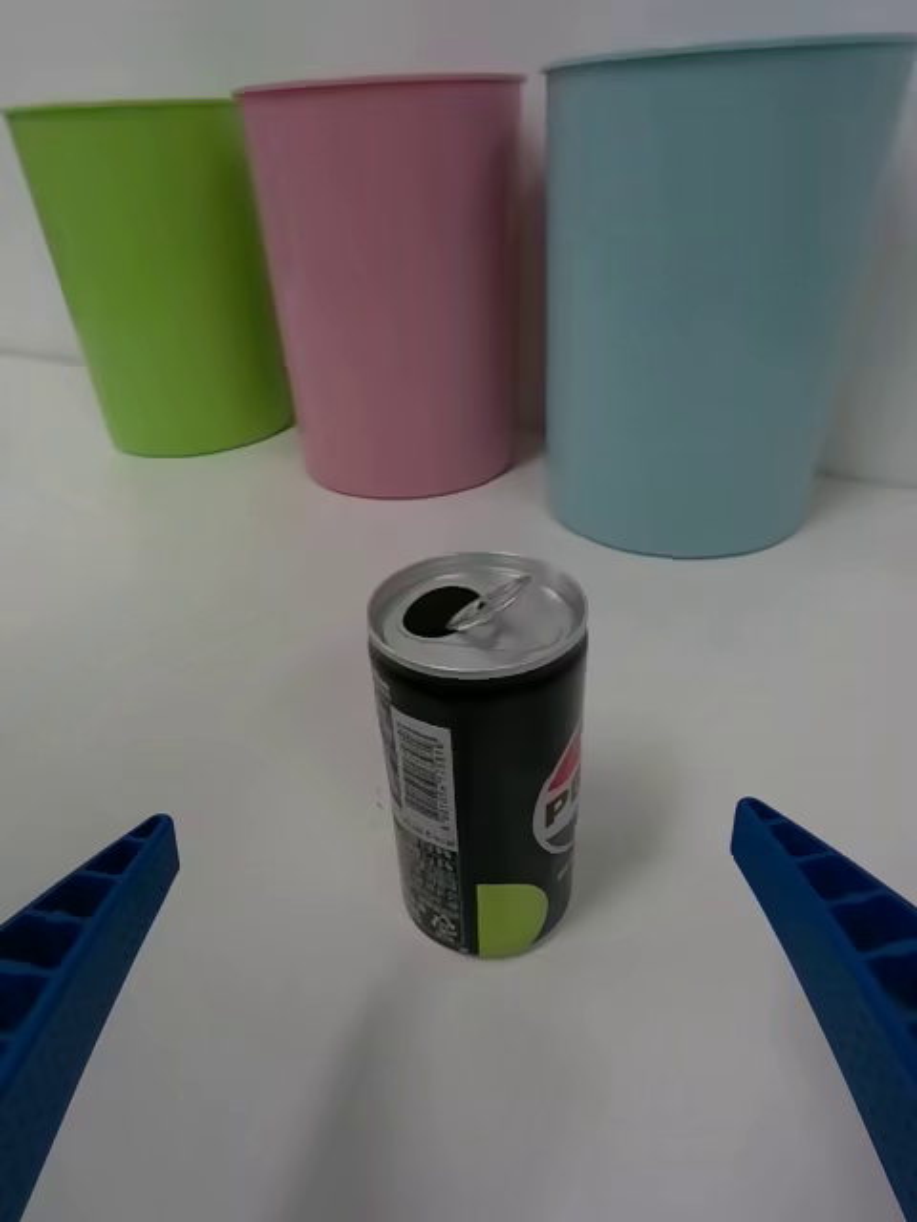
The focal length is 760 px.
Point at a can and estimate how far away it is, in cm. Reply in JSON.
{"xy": [478, 757], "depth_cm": 16.6}
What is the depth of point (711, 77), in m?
0.28
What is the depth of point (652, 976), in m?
0.20
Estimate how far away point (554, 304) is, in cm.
37.8
